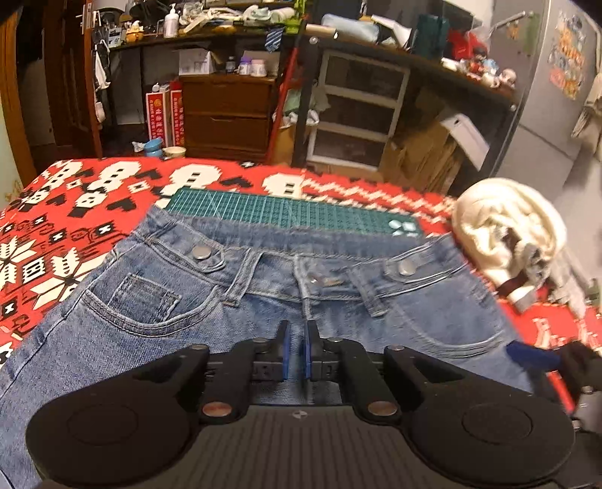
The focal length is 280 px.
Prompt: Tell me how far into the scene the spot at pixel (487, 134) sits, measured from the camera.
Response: around 1.037 meters

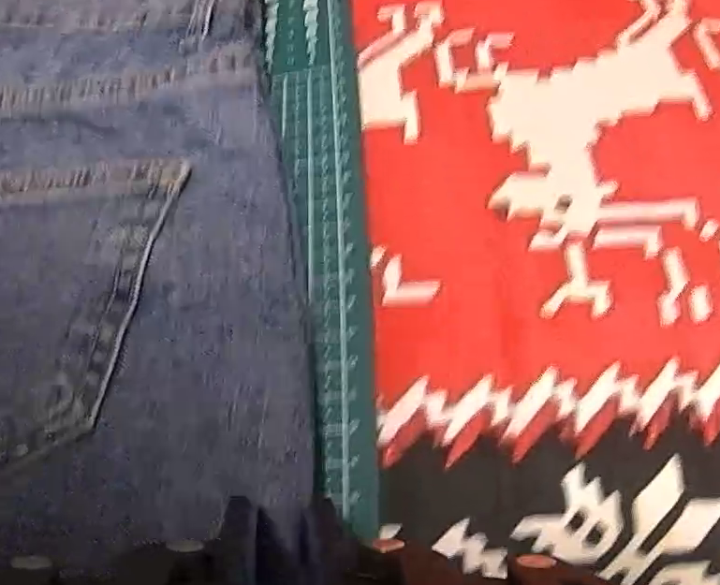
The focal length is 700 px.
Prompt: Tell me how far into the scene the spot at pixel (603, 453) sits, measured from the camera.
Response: around 0.181 meters

